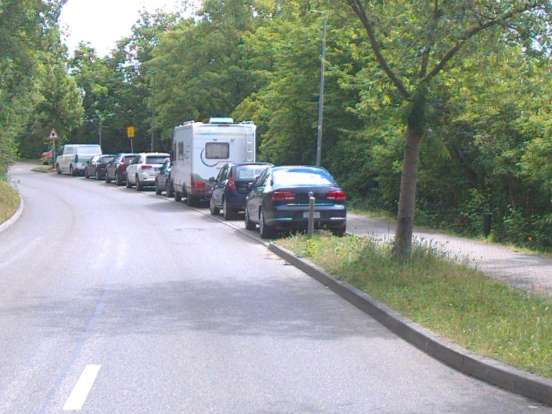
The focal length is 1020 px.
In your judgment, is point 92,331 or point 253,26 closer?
point 92,331

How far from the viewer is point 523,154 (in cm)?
2191

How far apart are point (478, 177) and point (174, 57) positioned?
127 ft

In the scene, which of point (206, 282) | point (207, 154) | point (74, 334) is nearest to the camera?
point (74, 334)

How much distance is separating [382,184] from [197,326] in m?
21.5

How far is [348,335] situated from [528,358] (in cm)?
226

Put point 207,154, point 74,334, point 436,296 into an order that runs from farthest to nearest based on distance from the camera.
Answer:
point 207,154
point 436,296
point 74,334

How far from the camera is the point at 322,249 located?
1728 cm

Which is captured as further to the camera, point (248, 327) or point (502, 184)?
point (502, 184)

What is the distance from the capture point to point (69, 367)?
8025 mm

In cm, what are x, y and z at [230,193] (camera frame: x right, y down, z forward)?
(-126, -37, 2802)

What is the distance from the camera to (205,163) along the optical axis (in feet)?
112

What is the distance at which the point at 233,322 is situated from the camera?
33.9 feet

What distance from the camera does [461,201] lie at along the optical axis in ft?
85.8

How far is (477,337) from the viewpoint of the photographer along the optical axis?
8.43 meters

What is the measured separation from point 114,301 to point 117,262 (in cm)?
483

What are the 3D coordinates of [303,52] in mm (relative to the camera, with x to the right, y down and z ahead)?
(999, -5440, 37761)

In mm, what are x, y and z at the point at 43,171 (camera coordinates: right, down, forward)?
(-16529, -2392, 71868)

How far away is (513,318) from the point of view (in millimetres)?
9572

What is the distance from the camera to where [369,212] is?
29.0m

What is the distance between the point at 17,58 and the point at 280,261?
1423 cm

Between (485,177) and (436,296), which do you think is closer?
(436,296)

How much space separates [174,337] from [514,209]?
1563 centimetres
